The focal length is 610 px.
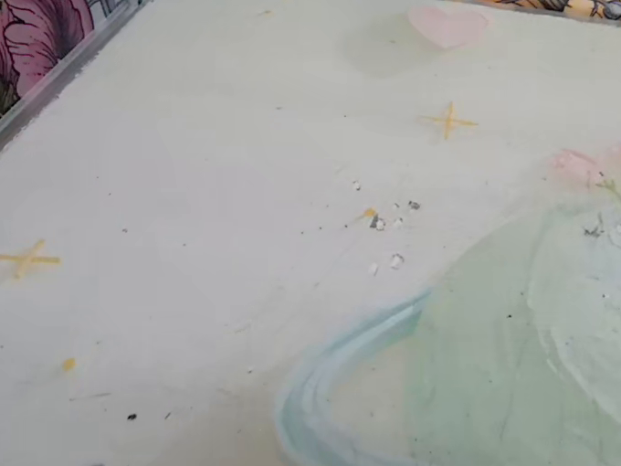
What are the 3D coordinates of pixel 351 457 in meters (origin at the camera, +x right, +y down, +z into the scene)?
(0.016, 0.067, 0.211)

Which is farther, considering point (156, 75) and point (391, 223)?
point (156, 75)

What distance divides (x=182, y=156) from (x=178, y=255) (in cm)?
5.9

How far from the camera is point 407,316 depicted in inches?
9.56

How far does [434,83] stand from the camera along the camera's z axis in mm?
337

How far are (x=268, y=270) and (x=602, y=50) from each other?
0.244 m

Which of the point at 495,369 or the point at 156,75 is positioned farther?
the point at 156,75

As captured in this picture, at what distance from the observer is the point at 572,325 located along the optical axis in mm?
232

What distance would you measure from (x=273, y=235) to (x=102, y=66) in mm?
157

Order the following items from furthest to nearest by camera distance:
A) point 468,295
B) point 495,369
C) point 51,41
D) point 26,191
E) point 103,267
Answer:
point 51,41 → point 26,191 → point 103,267 → point 468,295 → point 495,369

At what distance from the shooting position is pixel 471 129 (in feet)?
1.023

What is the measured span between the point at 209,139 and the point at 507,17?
0.202 meters

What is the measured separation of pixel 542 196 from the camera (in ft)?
0.912

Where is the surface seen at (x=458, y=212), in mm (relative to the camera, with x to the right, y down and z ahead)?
(69, -9, 276)

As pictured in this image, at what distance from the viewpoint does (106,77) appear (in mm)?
355

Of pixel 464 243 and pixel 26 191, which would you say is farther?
pixel 26 191

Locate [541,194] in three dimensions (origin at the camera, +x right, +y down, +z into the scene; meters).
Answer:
(0.111, -0.018, 0.279)

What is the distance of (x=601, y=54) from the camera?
345 millimetres

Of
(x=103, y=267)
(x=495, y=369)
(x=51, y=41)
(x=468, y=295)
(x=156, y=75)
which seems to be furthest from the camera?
(x=51, y=41)

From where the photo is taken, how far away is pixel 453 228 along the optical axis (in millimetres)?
269

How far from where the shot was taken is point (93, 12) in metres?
0.466

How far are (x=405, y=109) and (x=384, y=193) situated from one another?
6.1cm

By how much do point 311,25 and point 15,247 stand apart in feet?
0.649
